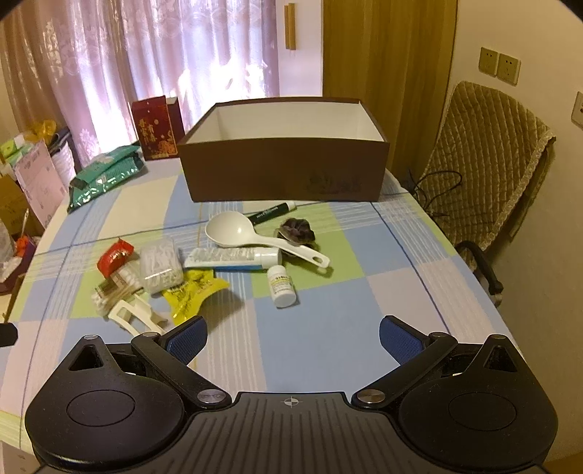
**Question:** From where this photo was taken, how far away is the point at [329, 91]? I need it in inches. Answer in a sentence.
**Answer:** The depth of the point at [329, 91] is 29 inches.

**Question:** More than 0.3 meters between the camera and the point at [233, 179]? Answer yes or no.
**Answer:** Yes

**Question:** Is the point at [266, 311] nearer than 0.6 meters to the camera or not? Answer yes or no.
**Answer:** Yes

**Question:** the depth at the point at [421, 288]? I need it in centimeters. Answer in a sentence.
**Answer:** Relative to the camera, the point at [421, 288] sits at a depth of 33 centimeters.

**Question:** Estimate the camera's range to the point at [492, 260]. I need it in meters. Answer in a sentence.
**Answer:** In this image, the depth of the point at [492, 260] is roughly 0.76 meters.

